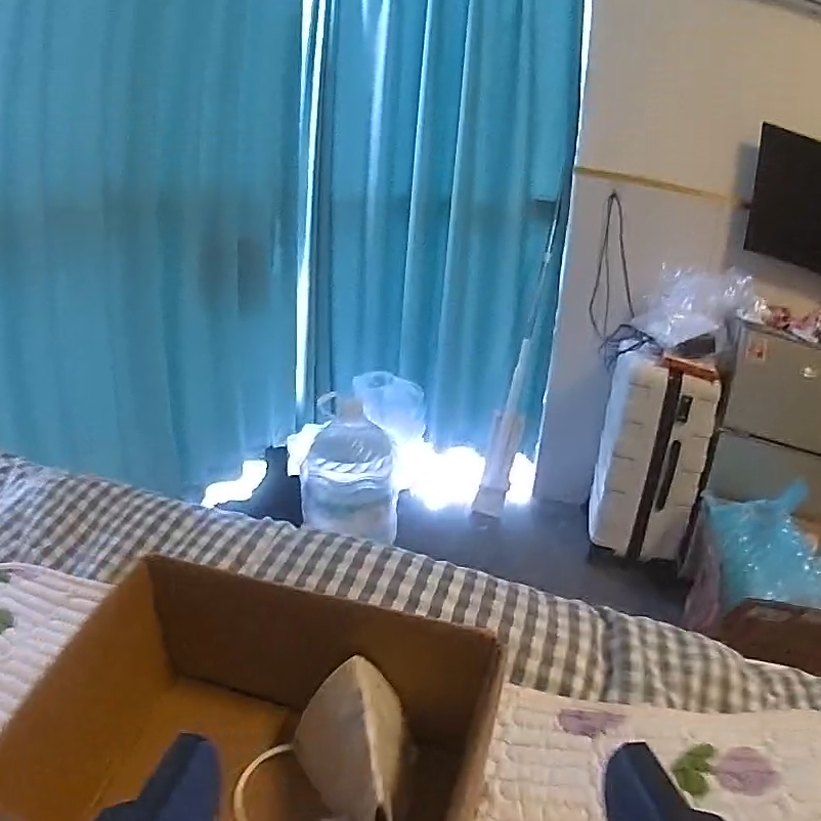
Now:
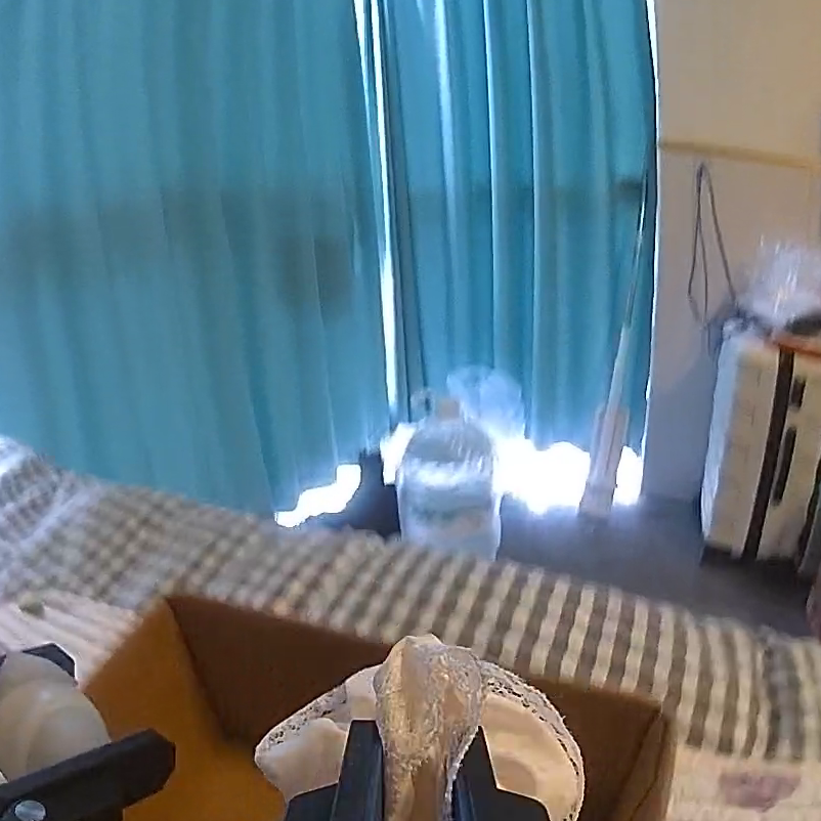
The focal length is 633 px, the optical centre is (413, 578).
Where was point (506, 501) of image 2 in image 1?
[403, 497]
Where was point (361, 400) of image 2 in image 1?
[270, 397]
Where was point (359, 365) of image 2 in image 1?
[271, 363]
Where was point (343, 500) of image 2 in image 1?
[249, 489]
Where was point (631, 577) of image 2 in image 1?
[518, 573]
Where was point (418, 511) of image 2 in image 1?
[320, 504]
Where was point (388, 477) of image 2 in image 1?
[292, 470]
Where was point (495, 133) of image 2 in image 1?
[421, 148]
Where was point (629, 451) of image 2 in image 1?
[521, 457]
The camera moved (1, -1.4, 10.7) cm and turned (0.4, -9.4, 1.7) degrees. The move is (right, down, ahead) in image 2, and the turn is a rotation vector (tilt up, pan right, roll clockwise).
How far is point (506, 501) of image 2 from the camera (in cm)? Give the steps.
Match in image 1: (403, 497)
Lens distortion: small
Without the rotation = (403, 497) rotated by (-0.4, 9.4, -1.7) degrees = (505, 499)
Disparity in y = 499 - 501 = -2 px, too small to triangulate
Estimated depth: about 200.6 cm
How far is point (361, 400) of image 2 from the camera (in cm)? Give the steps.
Match in image 1: (270, 397)
Lens distortion: too large to triangulate
Estimated depth: about 206.6 cm
